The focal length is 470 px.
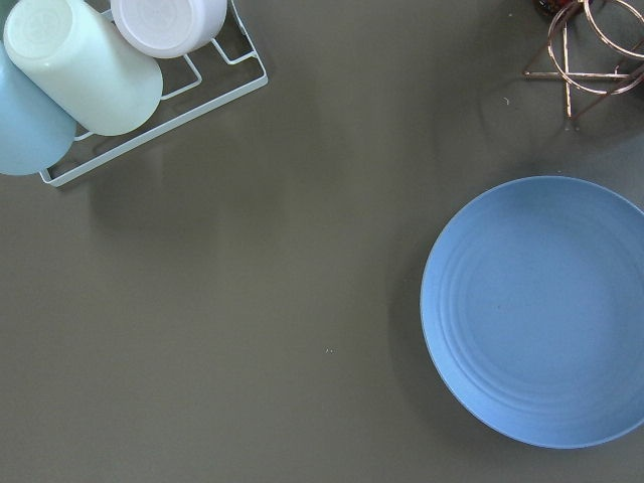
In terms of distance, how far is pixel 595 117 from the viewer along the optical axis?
43.5cm

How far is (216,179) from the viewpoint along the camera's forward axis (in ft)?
1.448

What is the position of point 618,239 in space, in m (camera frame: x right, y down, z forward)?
(0.266, -0.004, 0.421)

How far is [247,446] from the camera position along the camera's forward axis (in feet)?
1.352

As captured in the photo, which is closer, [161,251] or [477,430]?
[477,430]

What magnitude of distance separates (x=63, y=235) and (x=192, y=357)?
0.169m

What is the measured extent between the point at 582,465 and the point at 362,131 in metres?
0.353

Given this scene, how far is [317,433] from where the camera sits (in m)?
0.411

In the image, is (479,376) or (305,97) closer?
(479,376)

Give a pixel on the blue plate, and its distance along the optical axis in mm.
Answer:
(543,313), 415 mm

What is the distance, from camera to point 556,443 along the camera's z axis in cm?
38.5

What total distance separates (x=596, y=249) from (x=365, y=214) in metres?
0.209

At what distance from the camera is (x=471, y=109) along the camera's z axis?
44.0cm

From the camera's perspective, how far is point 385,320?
42.1cm

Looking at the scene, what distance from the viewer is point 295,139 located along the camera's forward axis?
443 millimetres

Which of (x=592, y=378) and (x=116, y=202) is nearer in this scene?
(x=592, y=378)

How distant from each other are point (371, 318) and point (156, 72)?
0.269m

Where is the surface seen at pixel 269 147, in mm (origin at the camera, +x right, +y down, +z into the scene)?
(-50, -92, 443)
